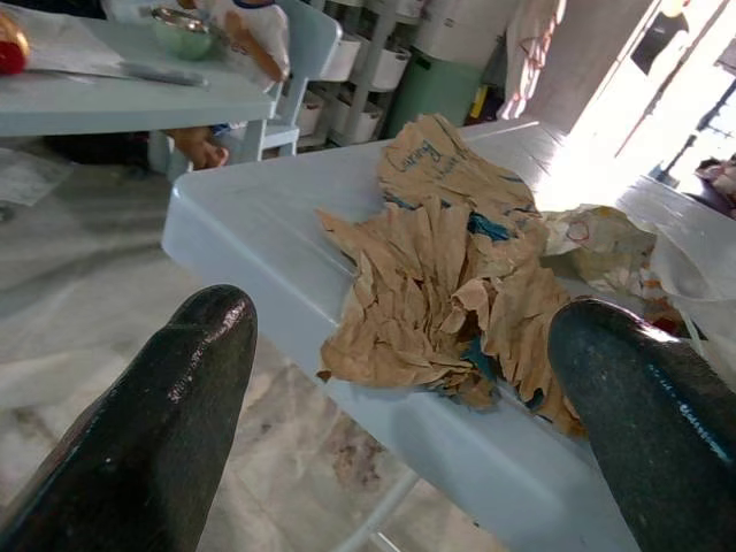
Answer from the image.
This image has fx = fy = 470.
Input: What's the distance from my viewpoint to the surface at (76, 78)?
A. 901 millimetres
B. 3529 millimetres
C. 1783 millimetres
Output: A
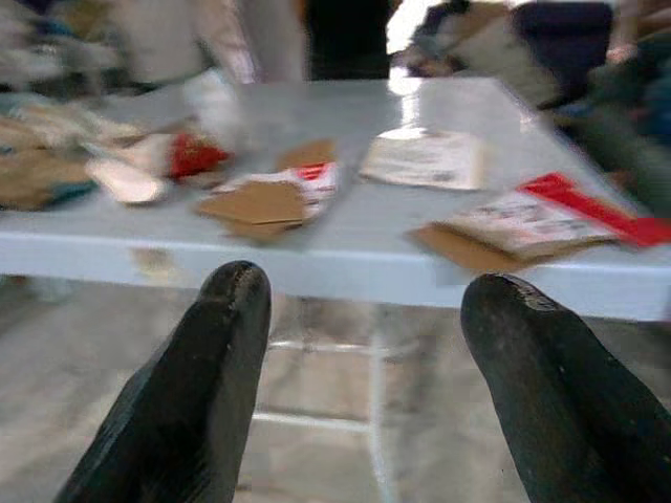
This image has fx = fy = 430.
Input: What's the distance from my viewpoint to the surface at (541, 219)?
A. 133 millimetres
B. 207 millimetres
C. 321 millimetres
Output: C
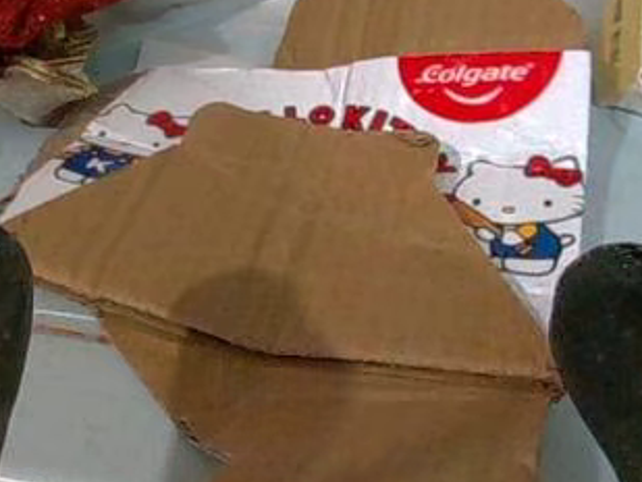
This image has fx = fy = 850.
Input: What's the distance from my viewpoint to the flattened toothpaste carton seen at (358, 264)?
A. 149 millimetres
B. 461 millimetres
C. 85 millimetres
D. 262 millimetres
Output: A
